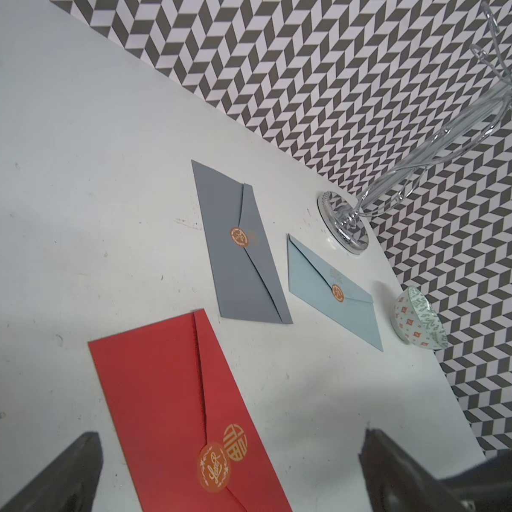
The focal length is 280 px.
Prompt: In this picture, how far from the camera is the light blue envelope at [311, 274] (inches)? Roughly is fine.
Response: I'd estimate 18 in.

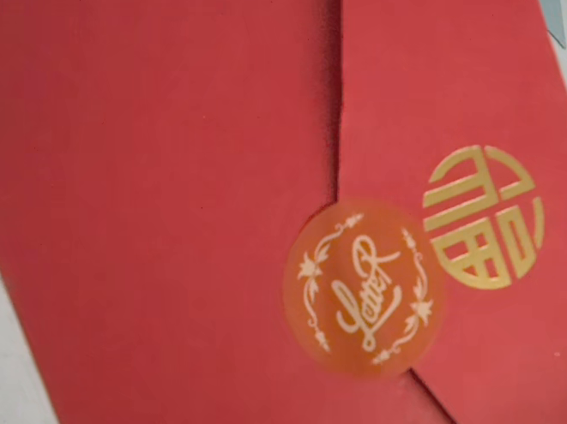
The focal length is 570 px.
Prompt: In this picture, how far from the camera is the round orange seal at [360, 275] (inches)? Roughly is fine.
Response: I'd estimate 4 in.

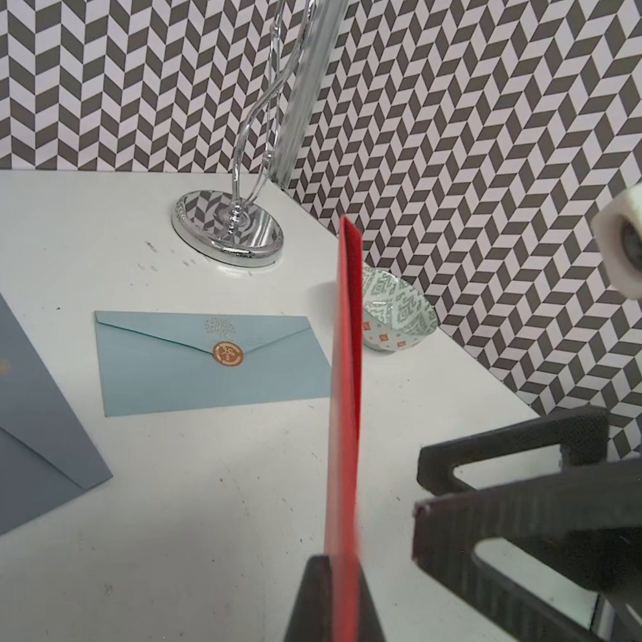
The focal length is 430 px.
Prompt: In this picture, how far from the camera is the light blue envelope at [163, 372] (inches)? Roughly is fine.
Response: I'd estimate 15 in.

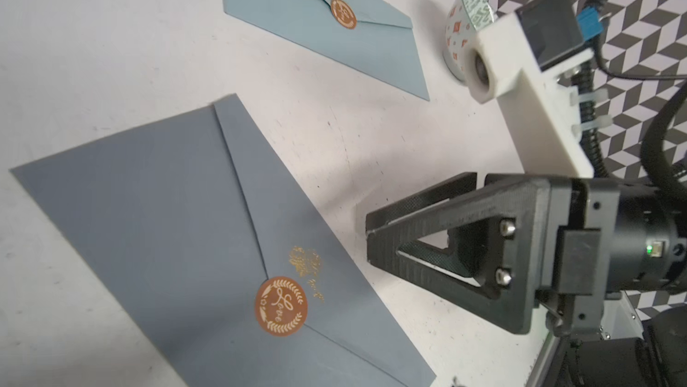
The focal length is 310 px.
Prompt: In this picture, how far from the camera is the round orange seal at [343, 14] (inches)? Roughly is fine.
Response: I'd estimate 12 in.

